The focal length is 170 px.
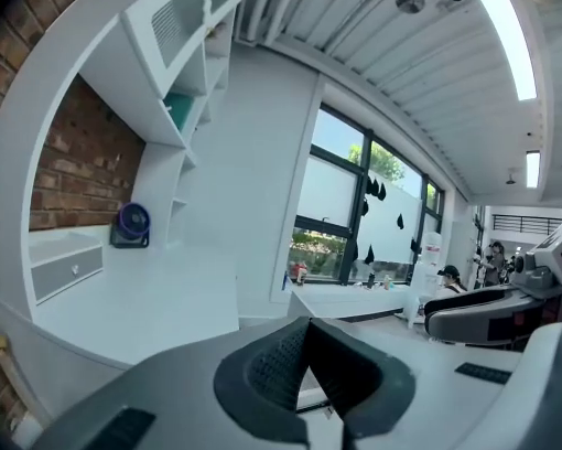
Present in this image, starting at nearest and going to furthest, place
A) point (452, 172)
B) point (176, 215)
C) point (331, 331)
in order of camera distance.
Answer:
point (331, 331) → point (176, 215) → point (452, 172)

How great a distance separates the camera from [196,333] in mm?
245

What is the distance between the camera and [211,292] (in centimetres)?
41.8

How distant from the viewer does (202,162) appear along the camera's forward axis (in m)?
1.07

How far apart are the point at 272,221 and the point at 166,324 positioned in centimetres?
115.3

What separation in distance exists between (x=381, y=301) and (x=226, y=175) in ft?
7.68

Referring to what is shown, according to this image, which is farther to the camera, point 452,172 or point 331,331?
point 452,172

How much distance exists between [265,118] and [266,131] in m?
0.12

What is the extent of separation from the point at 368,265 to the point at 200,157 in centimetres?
233.4

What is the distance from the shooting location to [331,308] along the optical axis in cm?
160.6

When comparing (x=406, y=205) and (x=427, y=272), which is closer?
(x=427, y=272)

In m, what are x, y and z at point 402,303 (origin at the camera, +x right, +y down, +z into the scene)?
(1.879, 1.236, 2.006)

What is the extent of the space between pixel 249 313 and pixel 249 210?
0.89 meters

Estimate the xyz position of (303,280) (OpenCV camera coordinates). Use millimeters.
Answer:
(231, 590, 1682)

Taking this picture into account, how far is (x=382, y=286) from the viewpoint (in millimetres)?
2059

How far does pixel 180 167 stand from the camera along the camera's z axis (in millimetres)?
763

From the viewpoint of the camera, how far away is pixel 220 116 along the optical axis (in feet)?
3.72

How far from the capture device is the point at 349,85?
1474mm

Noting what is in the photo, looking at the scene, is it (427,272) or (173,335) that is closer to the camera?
(173,335)

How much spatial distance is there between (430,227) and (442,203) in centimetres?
80.1

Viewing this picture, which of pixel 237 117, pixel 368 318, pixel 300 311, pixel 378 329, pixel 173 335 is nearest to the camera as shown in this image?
pixel 173 335

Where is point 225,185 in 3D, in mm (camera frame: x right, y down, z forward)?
(-406, -285, 1194)

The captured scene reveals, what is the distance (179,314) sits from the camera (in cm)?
28.4
